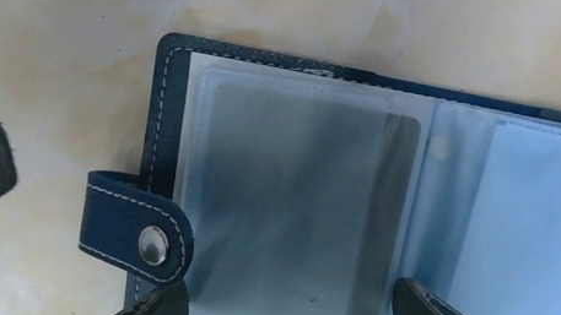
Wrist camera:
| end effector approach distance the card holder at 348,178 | 0.8 in |
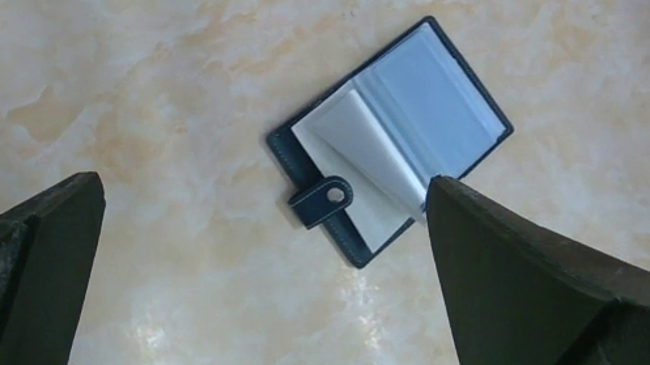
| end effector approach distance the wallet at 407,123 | 6.2 in |
